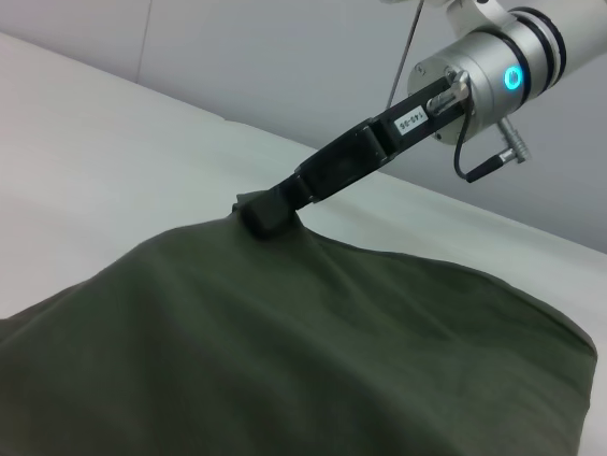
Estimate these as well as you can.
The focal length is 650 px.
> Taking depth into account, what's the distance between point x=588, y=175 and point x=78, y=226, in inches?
24.4 inches
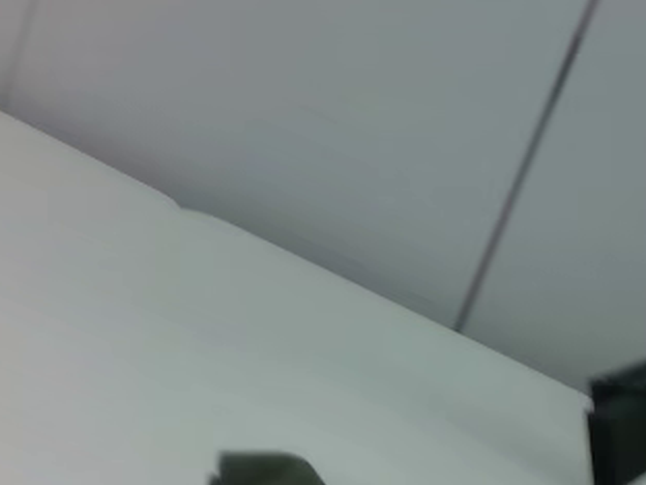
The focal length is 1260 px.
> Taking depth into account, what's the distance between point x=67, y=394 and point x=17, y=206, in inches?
10.0 inches
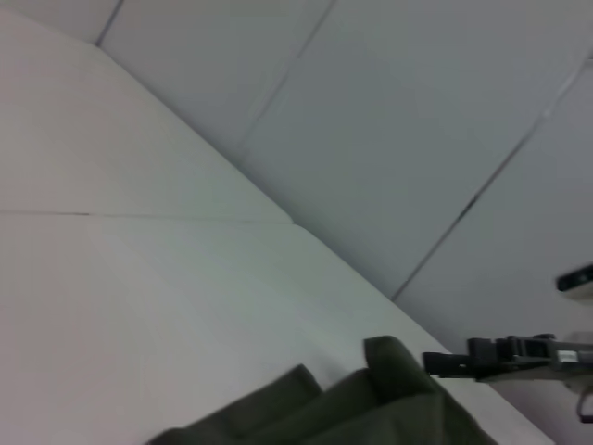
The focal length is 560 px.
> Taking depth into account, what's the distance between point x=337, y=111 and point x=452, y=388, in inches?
19.0 inches
